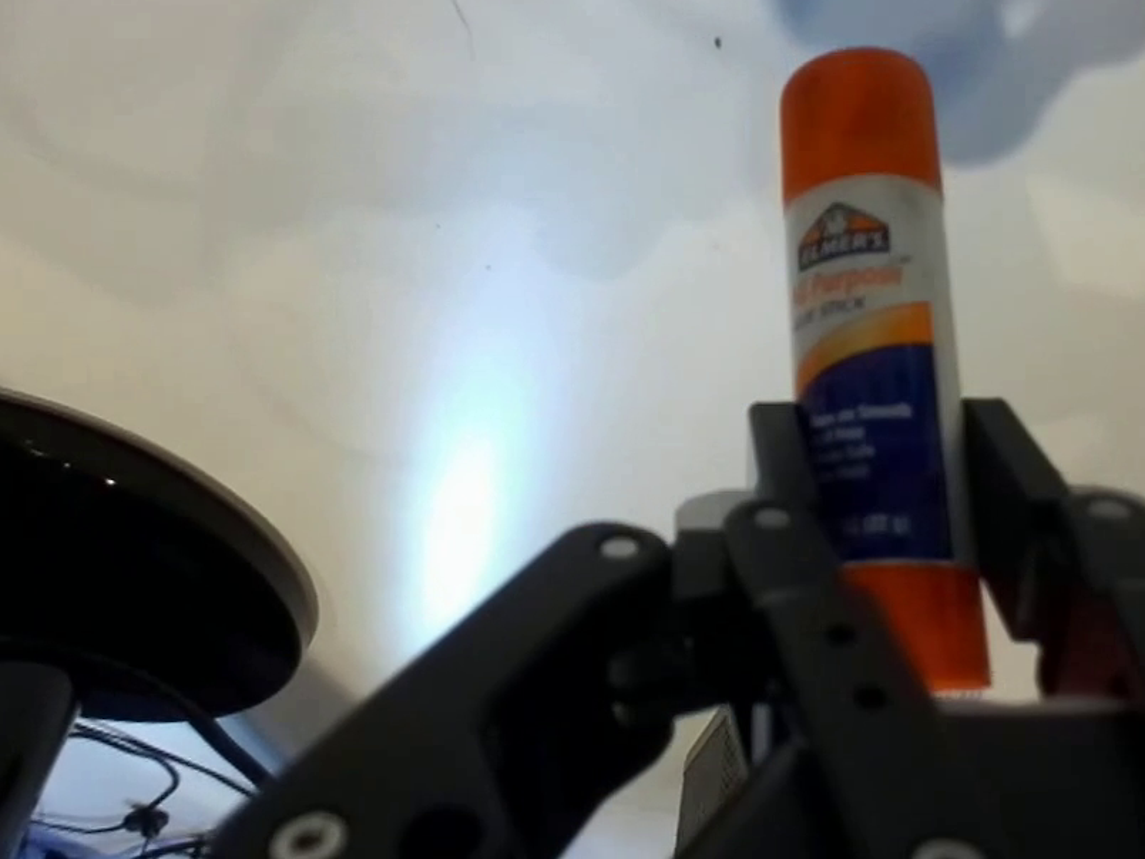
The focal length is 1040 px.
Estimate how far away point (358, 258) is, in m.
0.277
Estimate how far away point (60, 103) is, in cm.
24.4
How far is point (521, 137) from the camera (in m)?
0.249
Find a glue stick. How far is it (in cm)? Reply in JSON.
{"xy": [858, 116], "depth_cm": 17.7}
